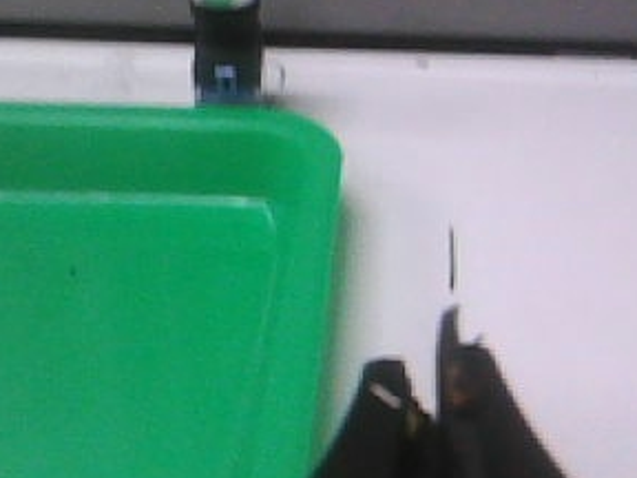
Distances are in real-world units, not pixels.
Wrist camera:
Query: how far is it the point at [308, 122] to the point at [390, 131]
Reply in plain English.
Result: Close to 2.6 inches.
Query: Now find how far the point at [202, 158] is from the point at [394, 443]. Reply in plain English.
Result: Close to 13.5 inches.
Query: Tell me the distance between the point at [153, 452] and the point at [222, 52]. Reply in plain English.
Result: Roughly 7.5 inches in a straight line.
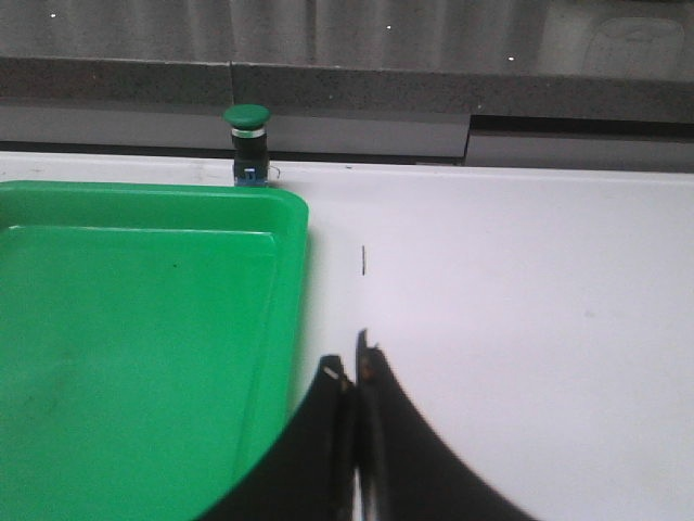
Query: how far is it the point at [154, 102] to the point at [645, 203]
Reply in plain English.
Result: Close to 18.0 inches.
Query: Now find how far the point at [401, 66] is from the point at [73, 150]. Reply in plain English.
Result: Close to 13.2 inches.
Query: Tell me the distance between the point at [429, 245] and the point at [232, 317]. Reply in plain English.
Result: Roughly 6.5 inches in a straight line.
